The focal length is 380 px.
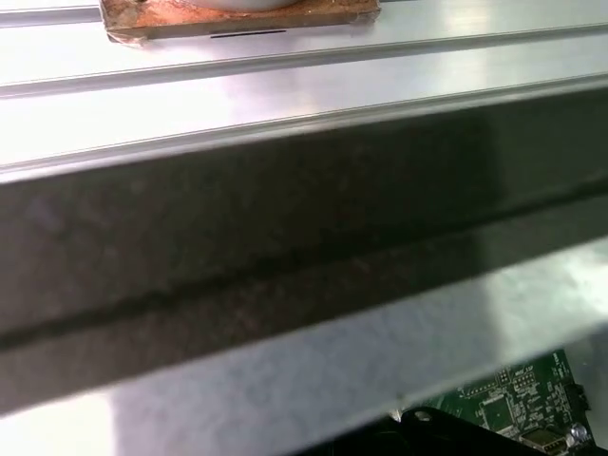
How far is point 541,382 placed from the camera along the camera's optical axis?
19.3 cm

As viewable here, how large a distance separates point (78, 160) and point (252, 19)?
121mm

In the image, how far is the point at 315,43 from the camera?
226mm

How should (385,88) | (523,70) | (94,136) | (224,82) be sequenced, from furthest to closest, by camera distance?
(523,70) > (385,88) > (224,82) > (94,136)

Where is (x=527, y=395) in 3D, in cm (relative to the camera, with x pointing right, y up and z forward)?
(11.5, -8.4, 19.0)

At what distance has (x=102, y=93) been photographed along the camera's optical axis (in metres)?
0.19

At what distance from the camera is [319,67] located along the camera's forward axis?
223 mm

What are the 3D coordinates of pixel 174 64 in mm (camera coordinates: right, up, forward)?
(-69, 91, 203)

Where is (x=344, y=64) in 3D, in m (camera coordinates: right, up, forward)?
(0.026, 0.102, 0.228)

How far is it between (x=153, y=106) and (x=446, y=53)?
7.36 inches

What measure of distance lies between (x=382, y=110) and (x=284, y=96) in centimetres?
6.0

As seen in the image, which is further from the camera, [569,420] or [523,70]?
[523,70]

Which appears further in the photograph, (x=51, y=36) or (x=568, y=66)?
(x=568, y=66)

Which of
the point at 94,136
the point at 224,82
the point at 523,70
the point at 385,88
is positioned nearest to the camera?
the point at 94,136

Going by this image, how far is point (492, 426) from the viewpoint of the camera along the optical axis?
18.3 cm

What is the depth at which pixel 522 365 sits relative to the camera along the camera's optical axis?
0.19 m

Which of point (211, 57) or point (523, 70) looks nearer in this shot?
point (211, 57)

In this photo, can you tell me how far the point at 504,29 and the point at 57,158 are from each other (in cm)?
29.3

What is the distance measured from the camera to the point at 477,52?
252 mm

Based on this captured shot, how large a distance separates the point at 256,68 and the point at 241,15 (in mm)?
30

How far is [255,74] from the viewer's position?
0.701 ft

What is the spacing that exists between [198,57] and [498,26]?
20.7cm

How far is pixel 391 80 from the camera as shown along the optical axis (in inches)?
9.17
